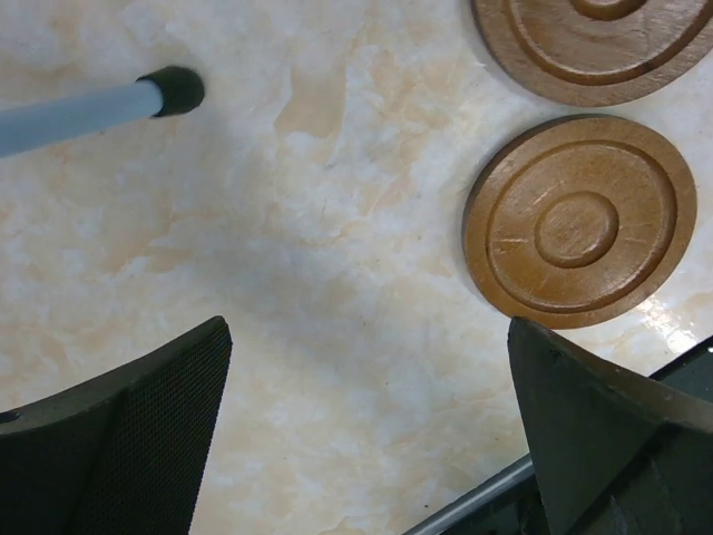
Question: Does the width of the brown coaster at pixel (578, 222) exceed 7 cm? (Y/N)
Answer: Y

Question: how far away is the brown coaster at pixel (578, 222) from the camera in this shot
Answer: ~23 cm

